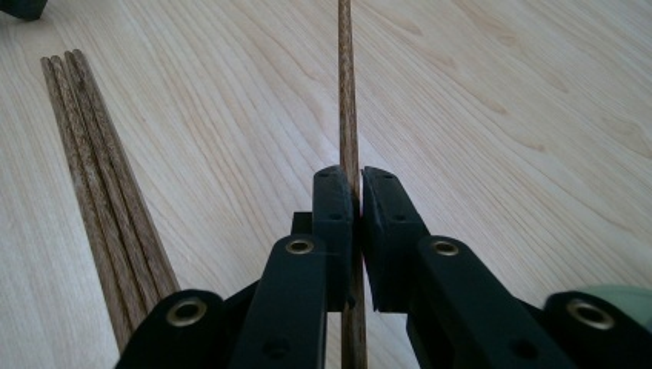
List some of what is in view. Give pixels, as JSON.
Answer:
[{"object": "stick", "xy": [346, 93]}]

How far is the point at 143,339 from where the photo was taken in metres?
0.053

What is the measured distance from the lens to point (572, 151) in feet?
0.699

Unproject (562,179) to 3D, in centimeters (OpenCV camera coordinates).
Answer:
(14.4, -0.3, 20.2)

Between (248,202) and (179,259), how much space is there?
42mm

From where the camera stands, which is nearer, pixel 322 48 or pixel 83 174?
pixel 83 174

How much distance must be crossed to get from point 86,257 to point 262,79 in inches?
5.28

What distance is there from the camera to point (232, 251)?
160mm

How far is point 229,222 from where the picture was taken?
6.56 inches

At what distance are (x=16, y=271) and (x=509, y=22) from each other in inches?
13.73

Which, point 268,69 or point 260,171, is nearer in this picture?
point 260,171

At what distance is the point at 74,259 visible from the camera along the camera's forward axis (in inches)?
5.95

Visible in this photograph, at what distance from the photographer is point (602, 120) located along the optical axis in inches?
8.97

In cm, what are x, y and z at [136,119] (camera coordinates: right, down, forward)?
(-10.6, -3.6, 18.6)

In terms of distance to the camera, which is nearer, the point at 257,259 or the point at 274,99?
the point at 257,259

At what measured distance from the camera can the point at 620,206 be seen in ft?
0.651

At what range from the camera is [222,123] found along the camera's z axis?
191 mm

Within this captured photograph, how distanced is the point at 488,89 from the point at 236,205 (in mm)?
183
